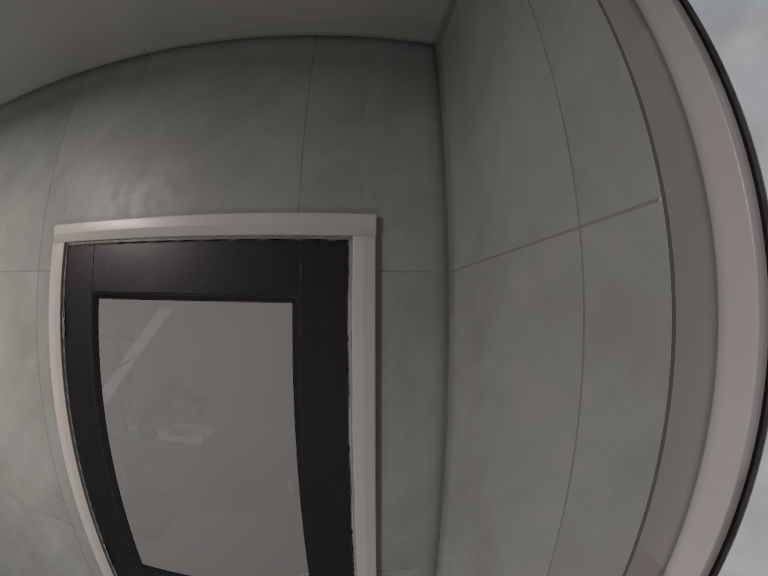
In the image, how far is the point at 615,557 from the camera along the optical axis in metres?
0.207

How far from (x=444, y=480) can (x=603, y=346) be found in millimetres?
623

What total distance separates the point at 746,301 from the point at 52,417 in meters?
1.379

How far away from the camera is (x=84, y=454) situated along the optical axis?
2.039 ft

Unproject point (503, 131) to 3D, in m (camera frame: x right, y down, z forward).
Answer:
(0.191, -0.250, 0.491)

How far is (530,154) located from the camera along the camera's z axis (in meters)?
0.418

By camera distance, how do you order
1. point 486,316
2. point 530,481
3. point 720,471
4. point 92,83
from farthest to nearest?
point 92,83 → point 486,316 → point 530,481 → point 720,471

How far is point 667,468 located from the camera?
199 mm

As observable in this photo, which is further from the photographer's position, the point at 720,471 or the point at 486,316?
the point at 486,316

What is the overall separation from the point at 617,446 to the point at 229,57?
1136mm

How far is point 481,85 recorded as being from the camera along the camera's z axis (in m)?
0.556

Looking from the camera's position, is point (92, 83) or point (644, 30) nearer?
point (644, 30)

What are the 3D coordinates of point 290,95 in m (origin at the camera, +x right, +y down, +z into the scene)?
(-0.237, -0.488, 0.761)

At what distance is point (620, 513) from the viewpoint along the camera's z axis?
0.726ft

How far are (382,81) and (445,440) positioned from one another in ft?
3.008

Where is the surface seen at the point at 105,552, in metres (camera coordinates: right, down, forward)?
(-0.858, 0.815, 0.586)

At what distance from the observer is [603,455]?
0.265m

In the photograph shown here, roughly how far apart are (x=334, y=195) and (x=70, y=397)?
2.968 feet

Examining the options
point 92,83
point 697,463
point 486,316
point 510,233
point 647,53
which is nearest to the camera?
point 697,463

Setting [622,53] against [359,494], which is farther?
[359,494]

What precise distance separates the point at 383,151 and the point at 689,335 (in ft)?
2.389

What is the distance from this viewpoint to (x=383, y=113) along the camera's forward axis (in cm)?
79.0

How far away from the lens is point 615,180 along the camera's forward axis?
266 mm
